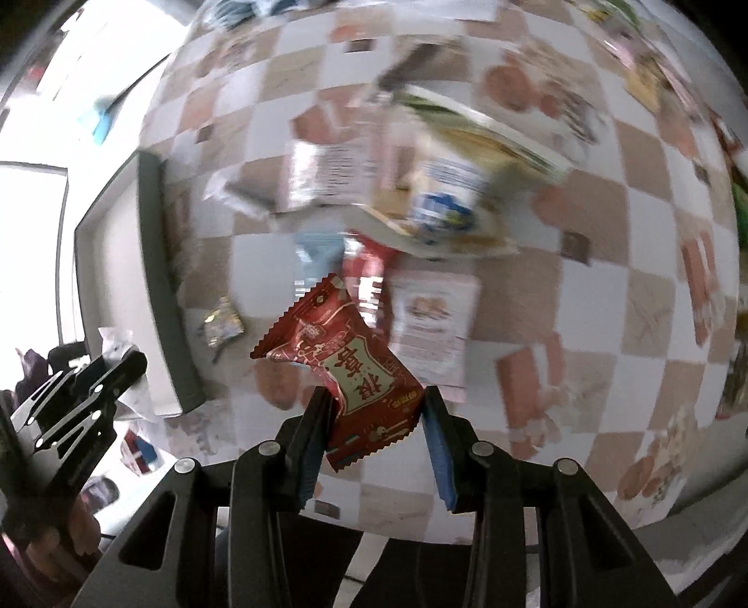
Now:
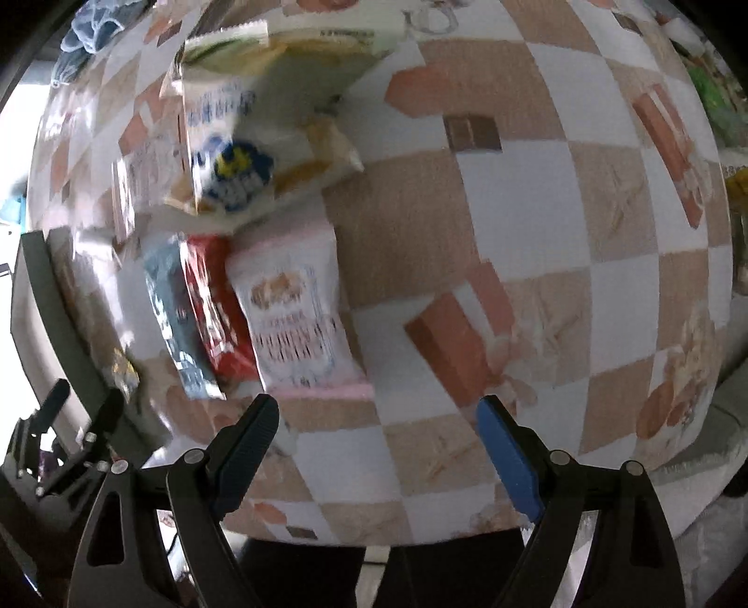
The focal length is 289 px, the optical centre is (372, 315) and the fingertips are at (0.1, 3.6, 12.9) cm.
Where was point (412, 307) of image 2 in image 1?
[505, 350]
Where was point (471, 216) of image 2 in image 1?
[558, 301]
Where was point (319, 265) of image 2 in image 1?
[465, 302]
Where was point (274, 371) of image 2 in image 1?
[400, 364]
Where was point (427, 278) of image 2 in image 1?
[521, 334]
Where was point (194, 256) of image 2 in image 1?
[368, 257]
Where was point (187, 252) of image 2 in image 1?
[359, 252]
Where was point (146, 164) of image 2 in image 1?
[338, 164]
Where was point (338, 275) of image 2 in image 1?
[474, 314]
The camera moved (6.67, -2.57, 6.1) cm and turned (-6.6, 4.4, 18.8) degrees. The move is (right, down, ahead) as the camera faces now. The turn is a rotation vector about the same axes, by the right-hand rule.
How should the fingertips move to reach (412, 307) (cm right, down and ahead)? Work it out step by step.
Match in image 1: (505, 350)
Lens distortion: too large to triangulate
Depth by eye ≈ 15.7 cm
Right of the camera = (x - centre x) · depth / focal length = (412 - 372) · 15.7 / 289 = 2.2 cm
Down from the camera = (y - centre y) · depth / focal length = (307 - 315) · 15.7 / 289 = -0.4 cm
From the fingertips = (right, down, depth) - fingertips = (2.2, -0.4, 15.7) - (0.1, 3.6, 12.9) = (2.1, -4.0, 2.8) cm
Between the fingers? no
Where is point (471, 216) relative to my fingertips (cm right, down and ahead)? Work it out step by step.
Match in image 1: (558, 301)
Lens distortion: too large to triangulate
Depth by eye ≈ 14.1 cm
Right of the camera ≈ 5.3 cm
Down from the camera ≈ -5.2 cm
From the fingertips = (right, down, depth) - fingertips = (5.3, -5.2, 14.1) - (0.1, 3.6, 12.9) = (5.2, -8.8, 1.2) cm
Between the fingers? no
